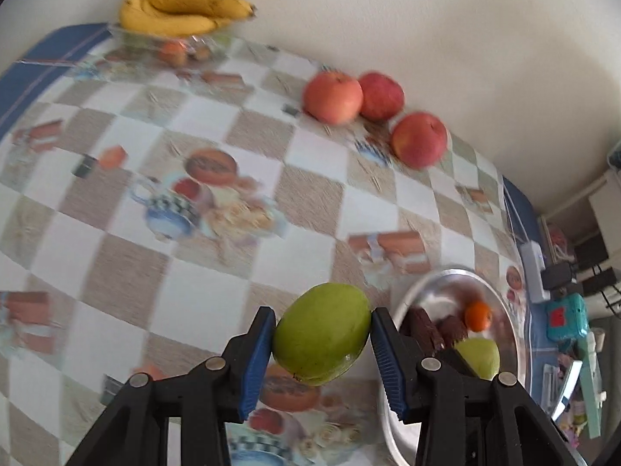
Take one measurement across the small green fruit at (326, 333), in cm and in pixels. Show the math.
Physical size ≈ 3.6 cm
Edge pixels: (292, 304), (356, 358)
Apparent size = √((356 − 292)² + (358 − 304)²) = 84 px
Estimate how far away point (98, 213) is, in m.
0.172
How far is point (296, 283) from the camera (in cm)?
22.3
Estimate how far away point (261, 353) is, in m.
0.089
